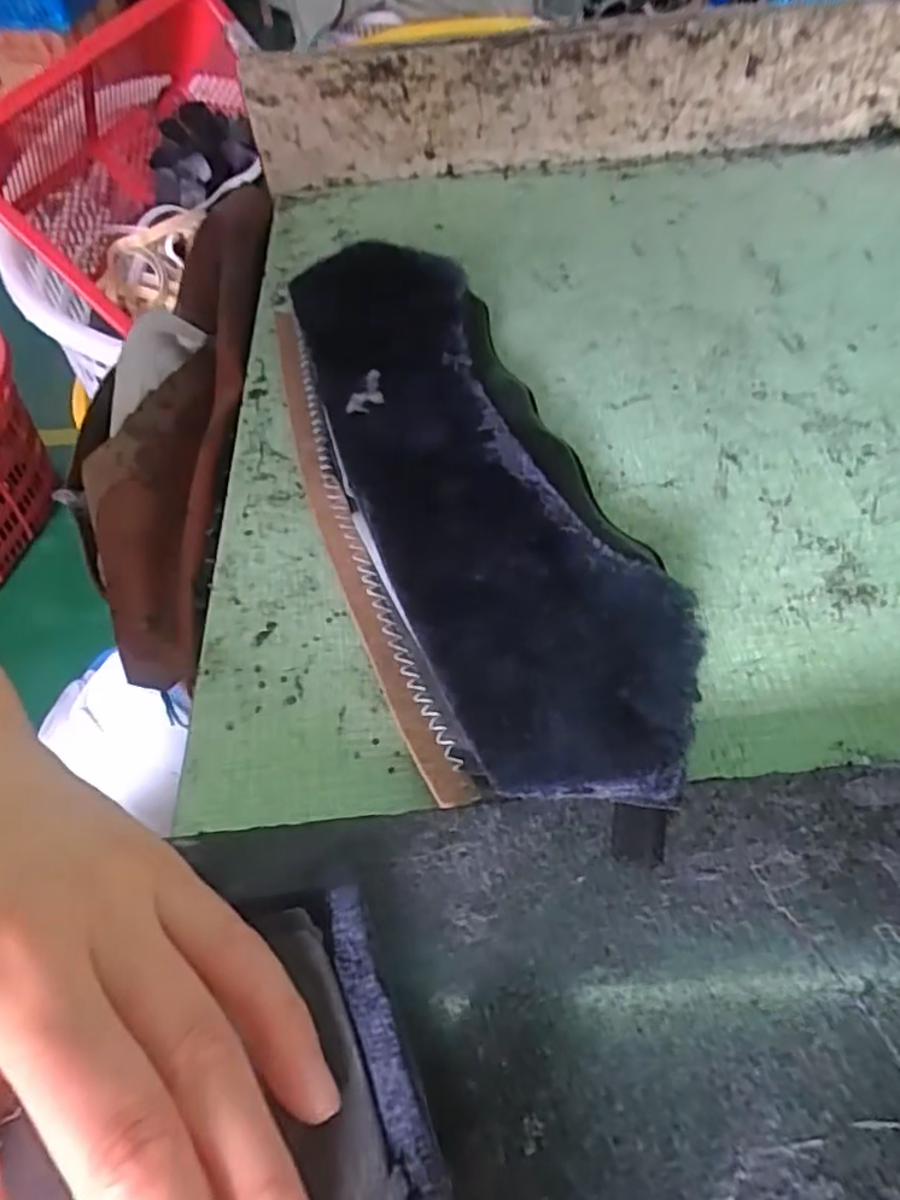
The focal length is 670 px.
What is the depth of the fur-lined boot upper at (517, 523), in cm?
27.9
